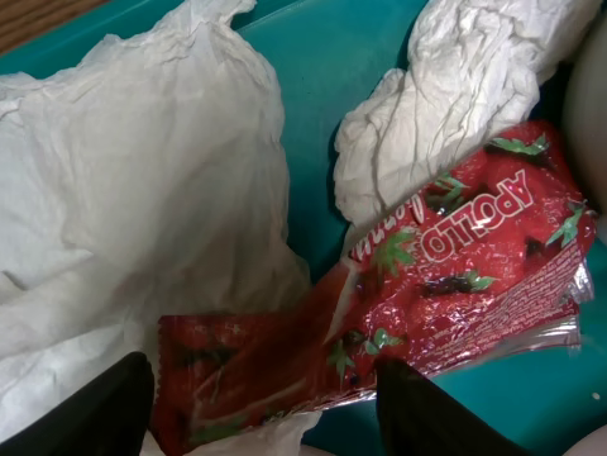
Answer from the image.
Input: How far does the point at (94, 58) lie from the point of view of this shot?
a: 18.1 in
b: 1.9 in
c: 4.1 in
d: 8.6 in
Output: c
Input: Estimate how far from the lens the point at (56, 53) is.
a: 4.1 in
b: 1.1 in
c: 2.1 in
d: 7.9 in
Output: a
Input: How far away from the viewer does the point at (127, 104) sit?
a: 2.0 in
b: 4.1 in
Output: b
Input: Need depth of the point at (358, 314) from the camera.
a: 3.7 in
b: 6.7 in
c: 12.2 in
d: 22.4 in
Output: a
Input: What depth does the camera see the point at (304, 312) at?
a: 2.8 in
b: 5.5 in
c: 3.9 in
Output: c
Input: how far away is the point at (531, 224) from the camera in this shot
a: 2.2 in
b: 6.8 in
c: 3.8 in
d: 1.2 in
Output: c
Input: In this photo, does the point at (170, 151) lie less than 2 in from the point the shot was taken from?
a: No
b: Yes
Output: a
